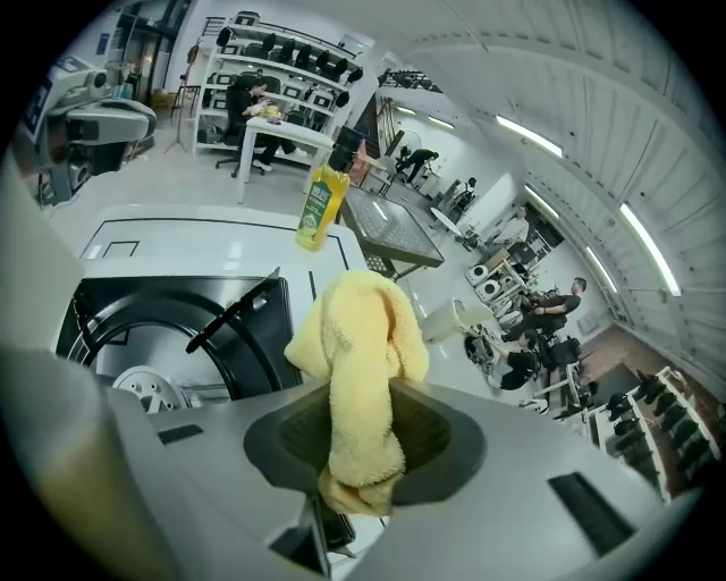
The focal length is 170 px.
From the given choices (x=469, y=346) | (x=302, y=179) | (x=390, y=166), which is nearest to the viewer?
(x=469, y=346)

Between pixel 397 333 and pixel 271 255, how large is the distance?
25.4 cm

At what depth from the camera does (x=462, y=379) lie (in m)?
1.494

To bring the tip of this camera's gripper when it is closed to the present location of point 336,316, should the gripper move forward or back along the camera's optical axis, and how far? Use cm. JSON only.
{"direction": "back", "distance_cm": 2.1}

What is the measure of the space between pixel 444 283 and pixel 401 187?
3390mm

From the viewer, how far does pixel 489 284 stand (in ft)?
9.166

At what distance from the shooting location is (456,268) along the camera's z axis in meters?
3.209

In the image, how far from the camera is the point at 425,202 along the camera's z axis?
4.877 m

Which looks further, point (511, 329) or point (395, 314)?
point (511, 329)

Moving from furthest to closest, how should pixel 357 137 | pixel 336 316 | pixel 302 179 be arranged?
1. pixel 302 179
2. pixel 357 137
3. pixel 336 316

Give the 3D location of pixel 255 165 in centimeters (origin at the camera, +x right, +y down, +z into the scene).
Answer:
(-144.8, -166.5, 167.6)

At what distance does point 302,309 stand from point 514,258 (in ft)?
14.113

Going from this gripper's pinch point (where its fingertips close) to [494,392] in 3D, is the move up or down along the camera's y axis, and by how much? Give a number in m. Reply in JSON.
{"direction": "down", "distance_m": 1.144}

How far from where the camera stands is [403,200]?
4.420 meters

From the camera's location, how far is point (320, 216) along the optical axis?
0.249m

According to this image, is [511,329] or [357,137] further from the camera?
[511,329]

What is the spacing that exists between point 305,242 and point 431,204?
226.00 inches

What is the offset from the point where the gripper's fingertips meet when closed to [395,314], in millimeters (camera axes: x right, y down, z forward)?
(22, -41, -15)

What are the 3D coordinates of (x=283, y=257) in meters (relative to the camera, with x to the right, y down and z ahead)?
(-0.142, -0.061, 0.267)

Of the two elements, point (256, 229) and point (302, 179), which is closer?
point (256, 229)

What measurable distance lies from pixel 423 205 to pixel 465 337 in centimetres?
453.8

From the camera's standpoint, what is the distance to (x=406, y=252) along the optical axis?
831 millimetres

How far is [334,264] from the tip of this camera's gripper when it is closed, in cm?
24.3

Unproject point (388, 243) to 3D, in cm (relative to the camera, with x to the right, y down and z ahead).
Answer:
(10.0, -23.5, 78.4)

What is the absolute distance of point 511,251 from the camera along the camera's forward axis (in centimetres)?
292.2

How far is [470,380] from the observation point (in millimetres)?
1541

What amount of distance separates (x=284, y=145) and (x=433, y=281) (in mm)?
2778
